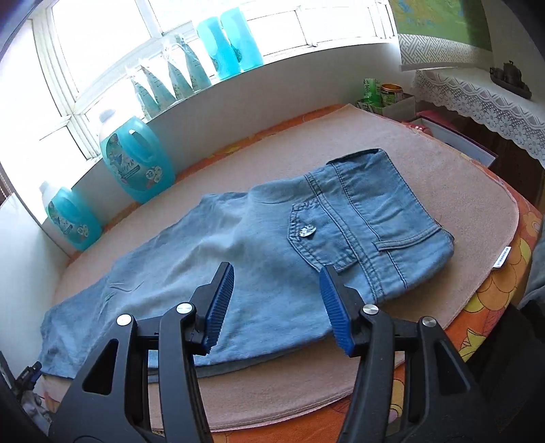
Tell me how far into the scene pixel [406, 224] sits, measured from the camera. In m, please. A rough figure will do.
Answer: It's 0.19 m away.
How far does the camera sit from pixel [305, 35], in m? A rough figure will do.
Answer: It's about 1.03 m away.
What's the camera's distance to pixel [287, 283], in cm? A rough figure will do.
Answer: About 18 cm.
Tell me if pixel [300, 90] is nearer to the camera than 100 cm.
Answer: yes
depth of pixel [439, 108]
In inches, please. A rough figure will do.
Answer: Looks like 23 in.
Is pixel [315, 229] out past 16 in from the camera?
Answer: no
